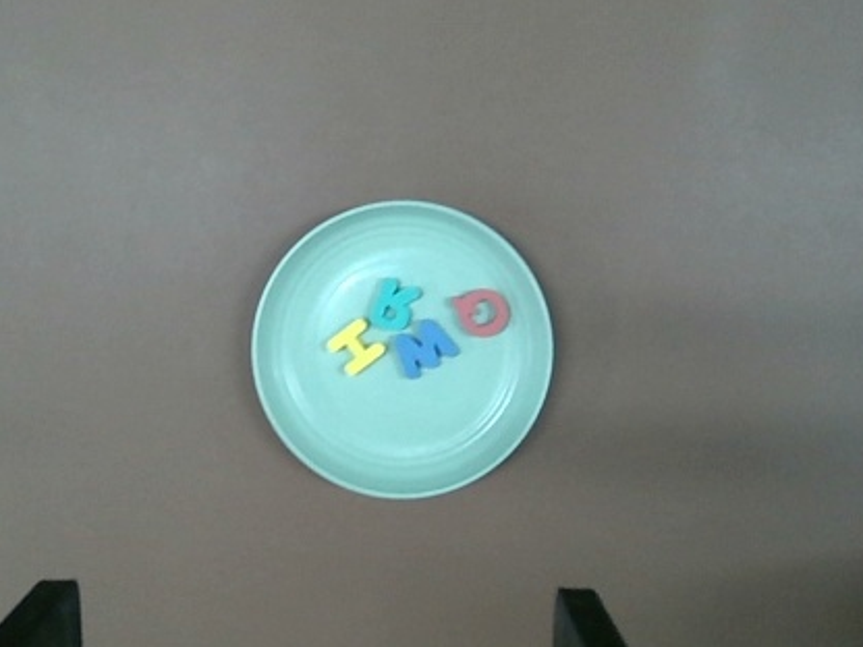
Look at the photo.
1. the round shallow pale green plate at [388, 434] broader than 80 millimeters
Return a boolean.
true
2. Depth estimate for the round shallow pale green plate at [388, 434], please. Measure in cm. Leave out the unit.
56
